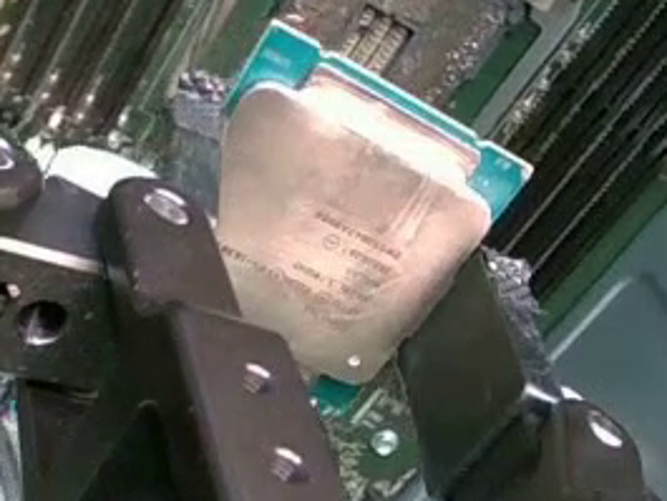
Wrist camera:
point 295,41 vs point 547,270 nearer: Point 295,41.
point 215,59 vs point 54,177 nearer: Point 54,177.
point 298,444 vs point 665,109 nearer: Point 298,444.
